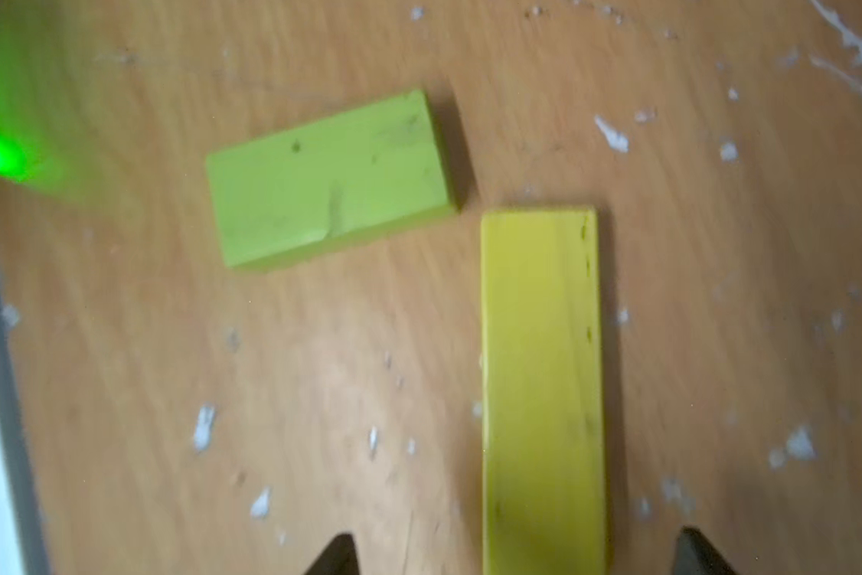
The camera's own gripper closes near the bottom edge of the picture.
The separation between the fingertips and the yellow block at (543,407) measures 3.2 cm.
